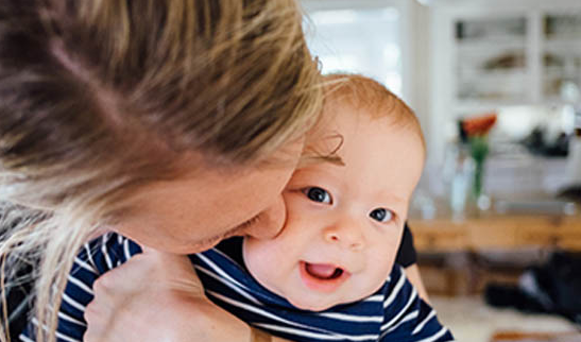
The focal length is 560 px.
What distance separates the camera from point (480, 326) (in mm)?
2163

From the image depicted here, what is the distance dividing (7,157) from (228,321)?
1.21 feet

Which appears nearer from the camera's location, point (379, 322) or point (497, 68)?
point (379, 322)

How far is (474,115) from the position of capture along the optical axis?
5.76m

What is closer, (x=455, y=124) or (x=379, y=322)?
(x=379, y=322)

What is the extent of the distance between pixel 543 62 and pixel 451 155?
1753mm

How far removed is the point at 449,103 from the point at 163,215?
558 cm

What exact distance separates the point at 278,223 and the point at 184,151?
0.79 feet

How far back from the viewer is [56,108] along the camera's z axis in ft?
1.29

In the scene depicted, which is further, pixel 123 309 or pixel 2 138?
pixel 123 309

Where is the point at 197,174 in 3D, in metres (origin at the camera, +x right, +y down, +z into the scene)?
(-0.08, 0.00, 0.46)

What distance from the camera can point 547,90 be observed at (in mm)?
5731

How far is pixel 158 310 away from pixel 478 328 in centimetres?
176

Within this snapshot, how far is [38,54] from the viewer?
0.38 meters

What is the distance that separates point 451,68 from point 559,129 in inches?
51.4

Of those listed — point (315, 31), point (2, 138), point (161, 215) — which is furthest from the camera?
point (315, 31)

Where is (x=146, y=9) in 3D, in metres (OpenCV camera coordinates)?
(-0.10, -0.11, 0.38)

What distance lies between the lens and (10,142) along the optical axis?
409mm

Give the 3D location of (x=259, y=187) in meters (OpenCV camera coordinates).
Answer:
(-0.03, 0.02, 0.51)

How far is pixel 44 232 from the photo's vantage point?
0.59 metres

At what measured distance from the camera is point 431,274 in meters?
2.96

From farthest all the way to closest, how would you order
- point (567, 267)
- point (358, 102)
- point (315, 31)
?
1. point (567, 267)
2. point (358, 102)
3. point (315, 31)

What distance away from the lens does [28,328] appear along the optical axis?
2.51ft
